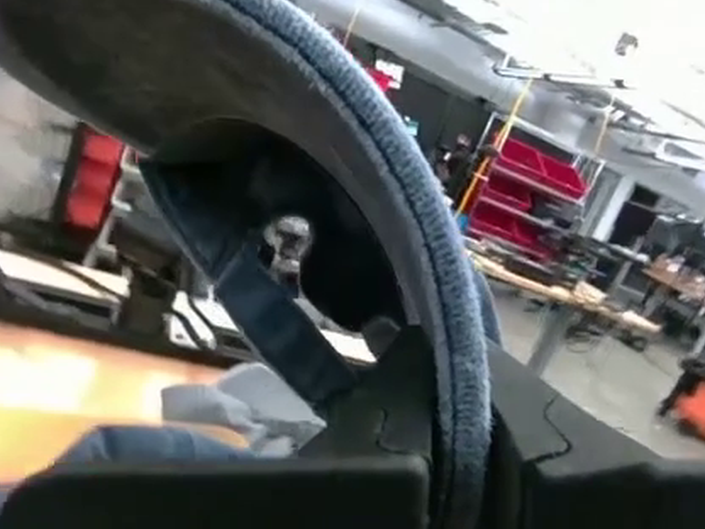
Input: Judging from the image, how far is the surface at 477,448 from the surface at 51,48 in centimetres? Tell me briefly.
Output: Straight-line distance, the surface at 477,448 to the surface at 51,48: 11.3 cm.
Input: Judging from the image, how far is the surface at 494,202 from the surface at 499,60 in centimetres? Tell me briefly.
Output: Straight-line distance, the surface at 494,202 to the surface at 499,60: 139.3 cm.
Input: Judging from the image, how far is the surface at 295,399 from the surface at 188,200 in centimetres? Tell me briefly.
Output: Straight-line distance, the surface at 295,399 to the surface at 188,200: 50.4 cm.
